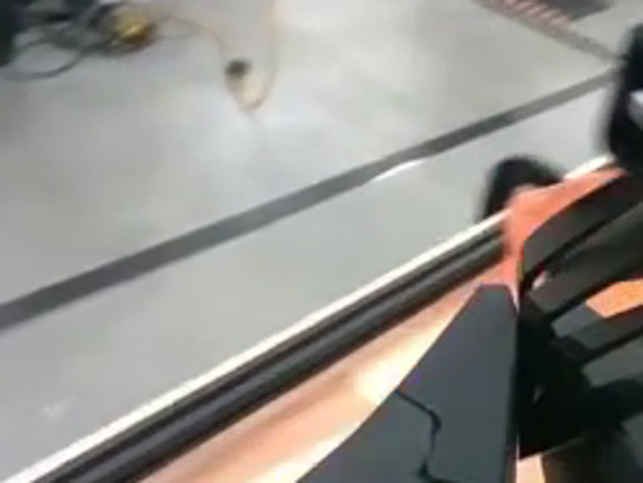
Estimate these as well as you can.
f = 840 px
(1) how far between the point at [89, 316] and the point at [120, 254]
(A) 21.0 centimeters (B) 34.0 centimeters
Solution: A
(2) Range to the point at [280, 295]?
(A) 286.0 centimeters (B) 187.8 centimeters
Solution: B
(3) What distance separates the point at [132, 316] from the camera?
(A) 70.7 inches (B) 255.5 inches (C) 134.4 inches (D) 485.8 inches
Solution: A
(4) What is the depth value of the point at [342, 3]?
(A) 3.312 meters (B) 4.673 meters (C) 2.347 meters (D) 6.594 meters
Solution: A
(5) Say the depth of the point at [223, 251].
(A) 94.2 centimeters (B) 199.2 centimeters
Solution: B
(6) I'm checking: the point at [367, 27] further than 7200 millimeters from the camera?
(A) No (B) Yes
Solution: A
